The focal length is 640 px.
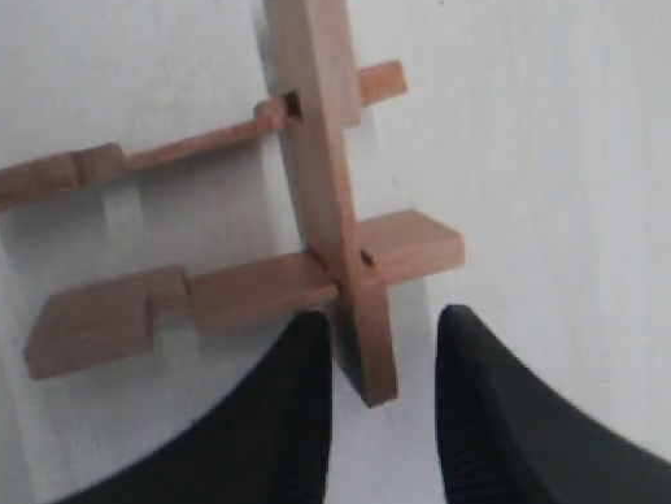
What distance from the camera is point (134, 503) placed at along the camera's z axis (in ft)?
0.197

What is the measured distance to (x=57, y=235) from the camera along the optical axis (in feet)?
0.403

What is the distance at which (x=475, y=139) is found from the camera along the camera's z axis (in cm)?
14.1

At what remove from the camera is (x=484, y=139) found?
0.141 m

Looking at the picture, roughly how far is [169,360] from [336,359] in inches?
1.31

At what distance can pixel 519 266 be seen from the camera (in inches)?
5.80

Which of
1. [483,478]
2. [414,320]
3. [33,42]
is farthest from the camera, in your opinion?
[414,320]

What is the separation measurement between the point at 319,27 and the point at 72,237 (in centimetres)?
6.4

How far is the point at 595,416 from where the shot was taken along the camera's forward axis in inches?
6.20

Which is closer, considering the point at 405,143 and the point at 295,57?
the point at 295,57

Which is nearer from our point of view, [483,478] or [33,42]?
[483,478]

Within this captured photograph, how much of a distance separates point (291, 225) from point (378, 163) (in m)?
0.023

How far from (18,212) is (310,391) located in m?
0.067

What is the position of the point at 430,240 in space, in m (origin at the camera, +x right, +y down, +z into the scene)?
(0.018, -0.002, 0.120)

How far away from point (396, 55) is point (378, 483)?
94 mm

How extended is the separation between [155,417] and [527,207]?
0.092 meters

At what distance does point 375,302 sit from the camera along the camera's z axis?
0.109 meters

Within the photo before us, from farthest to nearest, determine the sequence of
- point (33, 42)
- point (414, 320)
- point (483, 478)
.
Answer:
point (414, 320) > point (33, 42) > point (483, 478)

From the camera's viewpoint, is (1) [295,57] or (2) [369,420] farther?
(2) [369,420]

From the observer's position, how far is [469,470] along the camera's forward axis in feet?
0.307

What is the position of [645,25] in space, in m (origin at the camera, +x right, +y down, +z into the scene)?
(0.074, -0.054, 0.149)

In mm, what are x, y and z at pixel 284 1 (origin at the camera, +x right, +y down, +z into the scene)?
(-8, -40, 102)

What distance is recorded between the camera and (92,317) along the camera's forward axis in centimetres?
10.9
